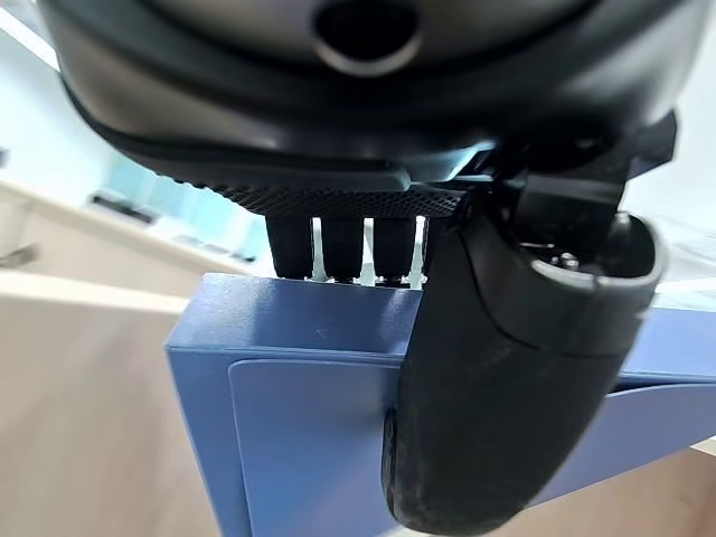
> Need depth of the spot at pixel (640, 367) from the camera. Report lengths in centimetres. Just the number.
12.0
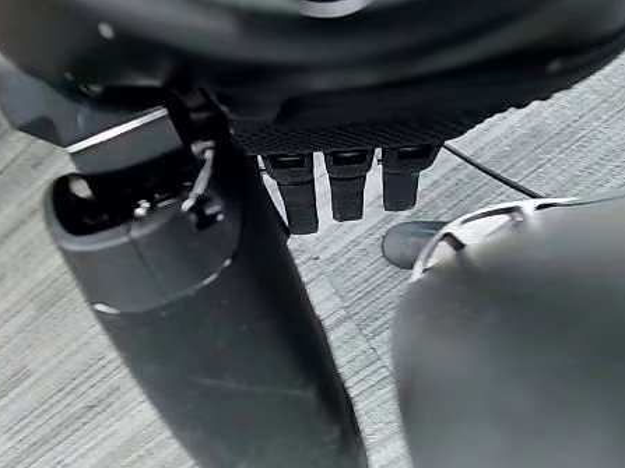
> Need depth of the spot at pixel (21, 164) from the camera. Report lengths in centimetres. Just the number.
64.5
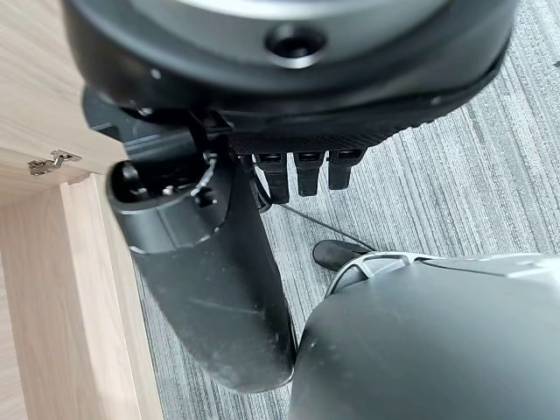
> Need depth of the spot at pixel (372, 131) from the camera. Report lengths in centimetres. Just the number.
6.6
